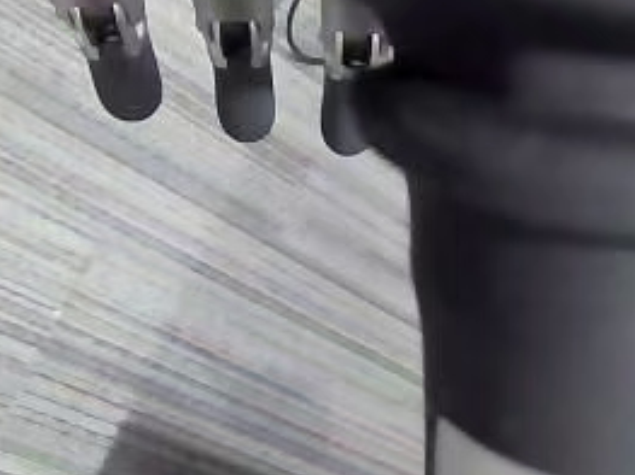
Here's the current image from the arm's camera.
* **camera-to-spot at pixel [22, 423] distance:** 58.3 centimetres.
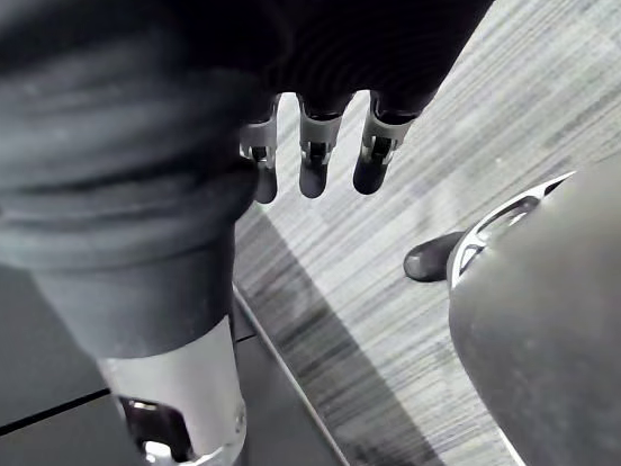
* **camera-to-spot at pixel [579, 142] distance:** 47.6 centimetres.
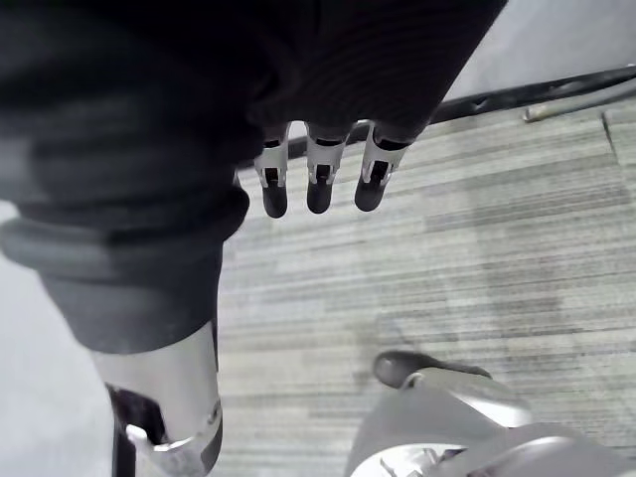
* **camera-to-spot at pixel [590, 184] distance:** 52.3 centimetres.
